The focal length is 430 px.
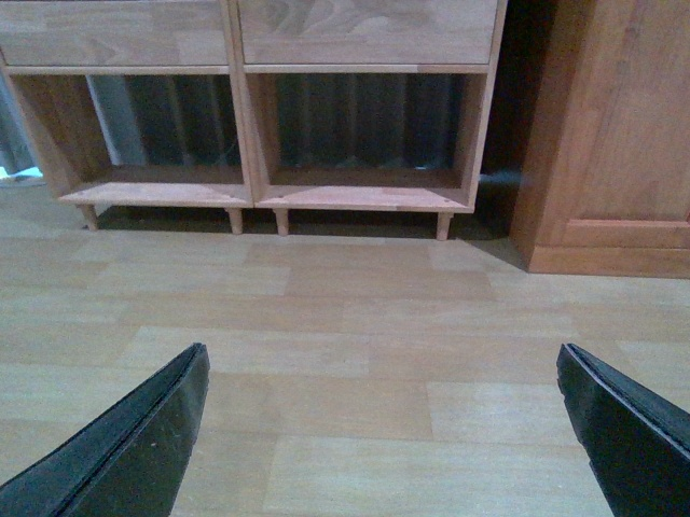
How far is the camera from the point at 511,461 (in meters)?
0.64

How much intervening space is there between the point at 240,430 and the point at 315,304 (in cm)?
33.8

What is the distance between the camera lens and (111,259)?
109.8cm

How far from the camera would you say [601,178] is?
3.232 ft

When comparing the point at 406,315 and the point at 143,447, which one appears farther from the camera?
the point at 406,315

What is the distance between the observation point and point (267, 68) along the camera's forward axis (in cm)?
99.8

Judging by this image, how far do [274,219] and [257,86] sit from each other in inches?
14.89

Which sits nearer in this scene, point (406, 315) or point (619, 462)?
point (619, 462)

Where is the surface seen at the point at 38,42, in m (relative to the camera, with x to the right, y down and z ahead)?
(-0.713, -0.514, 0.989)

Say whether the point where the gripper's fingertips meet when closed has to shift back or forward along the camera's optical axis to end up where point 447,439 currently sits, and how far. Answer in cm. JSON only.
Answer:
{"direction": "forward", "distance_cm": 57.6}

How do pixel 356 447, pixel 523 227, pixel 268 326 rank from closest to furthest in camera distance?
pixel 356 447 < pixel 268 326 < pixel 523 227

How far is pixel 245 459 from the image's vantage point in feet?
2.12

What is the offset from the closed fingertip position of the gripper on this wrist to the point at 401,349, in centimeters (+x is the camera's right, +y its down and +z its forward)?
(10.3, 14.6, 74.1)

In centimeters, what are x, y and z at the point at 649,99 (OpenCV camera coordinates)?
(63.5, -34.2, 88.7)

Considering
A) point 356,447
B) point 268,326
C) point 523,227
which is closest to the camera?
point 356,447

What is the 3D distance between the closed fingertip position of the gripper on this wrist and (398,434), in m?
0.64

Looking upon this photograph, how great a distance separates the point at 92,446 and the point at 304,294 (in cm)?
92.2

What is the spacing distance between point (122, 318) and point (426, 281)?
683 mm

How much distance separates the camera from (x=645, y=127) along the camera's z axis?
3.014 ft

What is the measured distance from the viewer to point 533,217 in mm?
1081

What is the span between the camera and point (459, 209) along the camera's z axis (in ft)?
3.91

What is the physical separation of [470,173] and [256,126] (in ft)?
1.93

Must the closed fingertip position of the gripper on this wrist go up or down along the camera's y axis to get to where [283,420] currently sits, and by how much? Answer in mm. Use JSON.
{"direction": "down", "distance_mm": 237}

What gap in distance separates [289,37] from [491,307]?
0.76 meters

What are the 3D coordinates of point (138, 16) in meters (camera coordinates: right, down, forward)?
(-0.463, -0.554, 0.953)

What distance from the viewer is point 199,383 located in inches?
3.75

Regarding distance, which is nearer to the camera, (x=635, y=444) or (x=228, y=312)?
(x=635, y=444)
